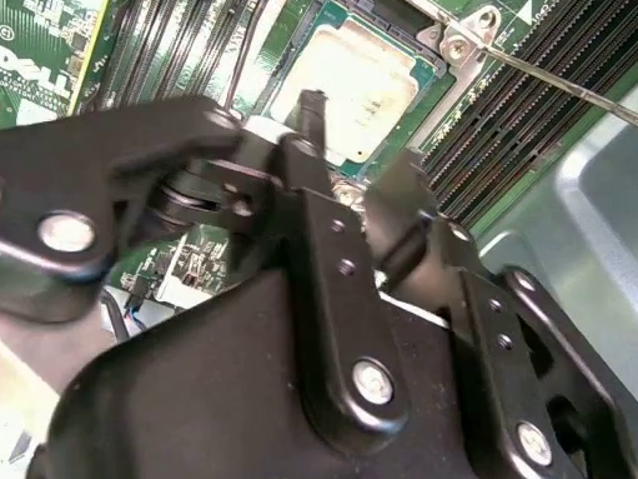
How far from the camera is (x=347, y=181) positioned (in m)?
0.202

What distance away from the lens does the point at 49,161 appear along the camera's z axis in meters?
0.075

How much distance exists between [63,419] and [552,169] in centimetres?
19.9

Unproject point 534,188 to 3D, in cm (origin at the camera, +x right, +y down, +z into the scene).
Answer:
(9.1, -2.2, 20.8)

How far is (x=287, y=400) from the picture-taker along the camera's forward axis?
6.7 centimetres

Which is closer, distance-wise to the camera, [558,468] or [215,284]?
[558,468]

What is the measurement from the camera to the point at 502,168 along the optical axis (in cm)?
20.1

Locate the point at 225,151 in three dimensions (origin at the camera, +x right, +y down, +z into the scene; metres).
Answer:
(-0.021, -0.020, 0.111)

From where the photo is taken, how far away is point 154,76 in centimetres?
17.4

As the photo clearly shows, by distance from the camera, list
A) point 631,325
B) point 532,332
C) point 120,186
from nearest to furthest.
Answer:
1. point 120,186
2. point 532,332
3. point 631,325

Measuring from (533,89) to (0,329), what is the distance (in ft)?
0.593

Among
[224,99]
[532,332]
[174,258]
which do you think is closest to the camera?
[532,332]

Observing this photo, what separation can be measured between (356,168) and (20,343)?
0.495 ft

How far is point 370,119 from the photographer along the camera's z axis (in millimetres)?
181

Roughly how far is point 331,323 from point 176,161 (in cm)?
4.9

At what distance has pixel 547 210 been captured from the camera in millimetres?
198

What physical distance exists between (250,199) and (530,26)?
0.121 metres

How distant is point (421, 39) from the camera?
16.7 centimetres

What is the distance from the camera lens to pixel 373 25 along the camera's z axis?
164 mm

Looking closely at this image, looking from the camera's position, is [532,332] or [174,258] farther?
[174,258]

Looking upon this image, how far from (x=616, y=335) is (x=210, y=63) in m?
0.160

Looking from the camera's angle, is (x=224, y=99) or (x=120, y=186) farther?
(x=224, y=99)

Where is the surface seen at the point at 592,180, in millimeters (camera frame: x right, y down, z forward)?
(105, -23, 188)
